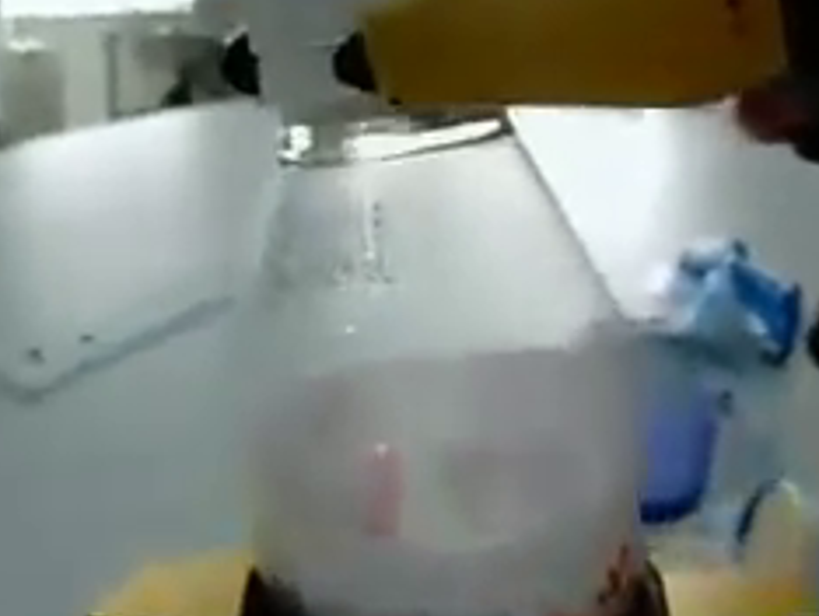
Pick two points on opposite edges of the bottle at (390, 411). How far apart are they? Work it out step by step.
True size ~ 4.8 cm
Endpoints: (251, 424), (638, 388)
Size in pixels = sqrt((638 - 251)**2 + (424 - 388)**2) = 389 px
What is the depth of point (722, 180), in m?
0.882
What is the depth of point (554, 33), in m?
0.070
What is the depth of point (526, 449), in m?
0.081
